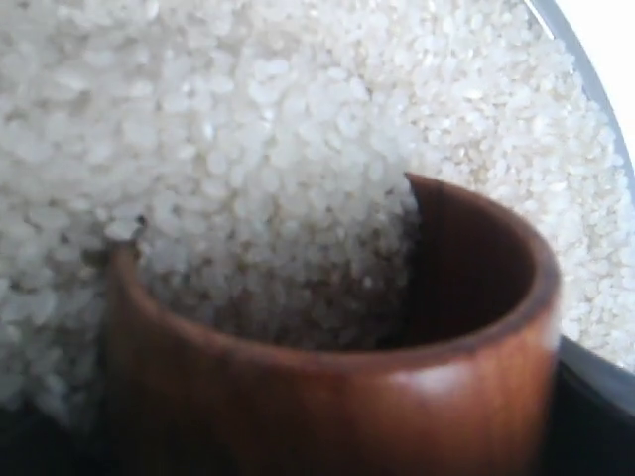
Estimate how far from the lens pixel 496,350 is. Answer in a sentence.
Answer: The camera is 2.6 inches from pixel 496,350.
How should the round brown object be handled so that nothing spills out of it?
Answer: Keep its open side facing up and lift it slowly and steadily.
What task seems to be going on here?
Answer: Scooping up rice
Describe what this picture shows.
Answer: A brown, wooden-looking cup is partly sunk into a mass of white rice grains, with a curved rim visible at the upper right.
